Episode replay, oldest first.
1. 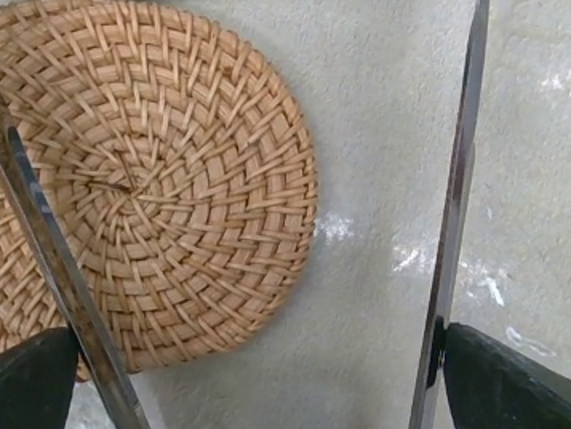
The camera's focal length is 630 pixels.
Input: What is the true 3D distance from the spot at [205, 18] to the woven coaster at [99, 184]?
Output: 2.1 inches.
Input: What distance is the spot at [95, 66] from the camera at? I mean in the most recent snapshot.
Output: 6.6 inches.
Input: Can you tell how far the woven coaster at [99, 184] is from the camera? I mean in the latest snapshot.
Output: 6.5 inches.
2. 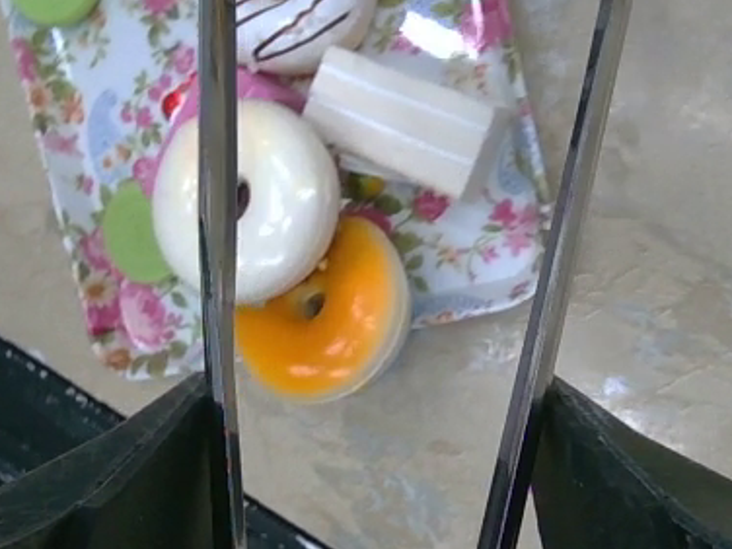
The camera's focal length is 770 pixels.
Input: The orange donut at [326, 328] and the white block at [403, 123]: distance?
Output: 2.9 inches.
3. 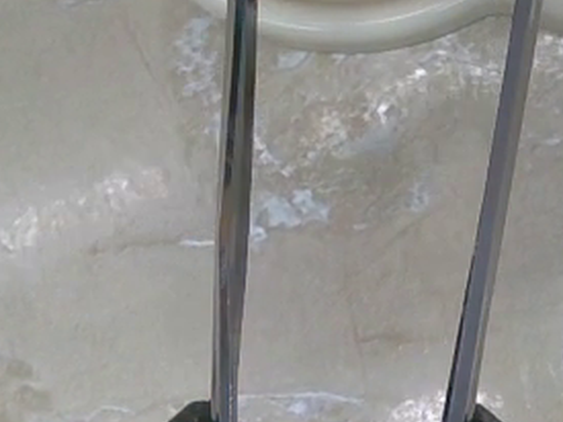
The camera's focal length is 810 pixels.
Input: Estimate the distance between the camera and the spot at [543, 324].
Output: 10.1 inches.
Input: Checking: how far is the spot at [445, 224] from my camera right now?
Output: 10.2 inches.
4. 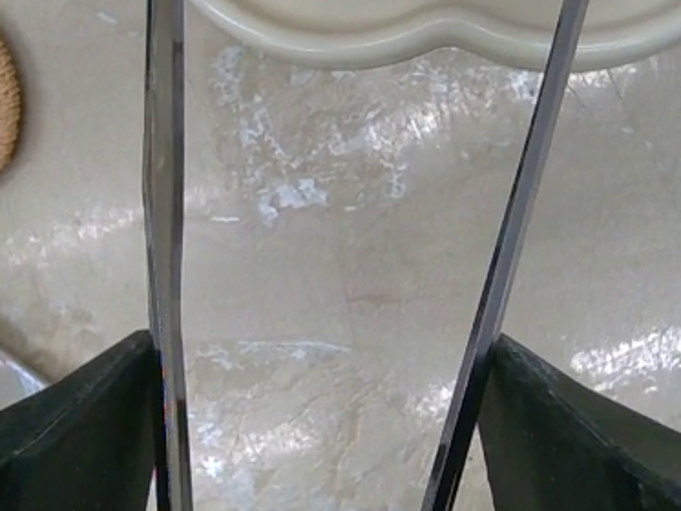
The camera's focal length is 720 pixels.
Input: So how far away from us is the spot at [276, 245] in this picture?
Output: 11.9 inches.
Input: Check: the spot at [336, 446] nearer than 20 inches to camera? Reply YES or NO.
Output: YES.
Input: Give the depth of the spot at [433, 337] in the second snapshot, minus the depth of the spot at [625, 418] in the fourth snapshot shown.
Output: 8.1 inches.
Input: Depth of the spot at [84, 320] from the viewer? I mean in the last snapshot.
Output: 12.7 inches.
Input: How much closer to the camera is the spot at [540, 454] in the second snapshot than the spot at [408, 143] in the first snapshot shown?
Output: 2.1 inches.
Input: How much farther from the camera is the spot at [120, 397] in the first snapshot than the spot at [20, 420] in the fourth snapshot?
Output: 3.2 inches.
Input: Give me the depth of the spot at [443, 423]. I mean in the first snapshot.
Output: 7.3 inches.
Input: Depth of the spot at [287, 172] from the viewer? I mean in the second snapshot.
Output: 9.8 inches.
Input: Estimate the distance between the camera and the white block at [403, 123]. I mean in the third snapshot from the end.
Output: 10.3 inches.
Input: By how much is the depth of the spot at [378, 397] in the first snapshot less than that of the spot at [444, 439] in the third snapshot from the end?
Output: 4.8 inches.
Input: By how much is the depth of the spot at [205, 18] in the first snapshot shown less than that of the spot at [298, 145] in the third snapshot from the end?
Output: 3.1 inches.
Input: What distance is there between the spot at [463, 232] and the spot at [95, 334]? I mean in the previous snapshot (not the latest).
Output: 5.2 inches.
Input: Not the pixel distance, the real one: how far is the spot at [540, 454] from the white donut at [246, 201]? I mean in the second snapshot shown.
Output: 6.0 inches.
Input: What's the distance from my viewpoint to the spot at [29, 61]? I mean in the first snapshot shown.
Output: 6.6 inches.
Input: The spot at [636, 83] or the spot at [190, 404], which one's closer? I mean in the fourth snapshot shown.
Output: The spot at [636, 83].
